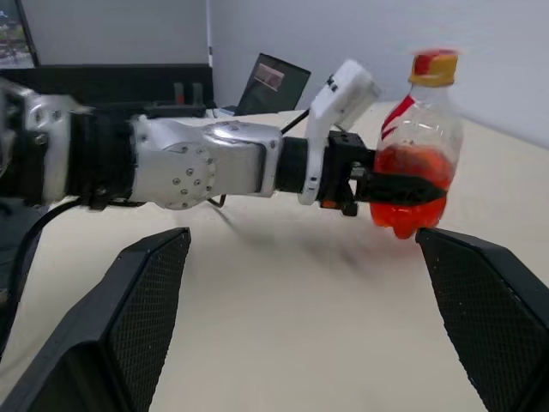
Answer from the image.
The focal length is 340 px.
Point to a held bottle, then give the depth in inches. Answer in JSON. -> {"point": [418, 164], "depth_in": 10}
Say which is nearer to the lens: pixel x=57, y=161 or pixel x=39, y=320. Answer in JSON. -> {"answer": "pixel x=57, y=161"}
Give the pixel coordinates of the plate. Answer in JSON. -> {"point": null}
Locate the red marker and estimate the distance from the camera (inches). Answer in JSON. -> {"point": null, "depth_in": null}
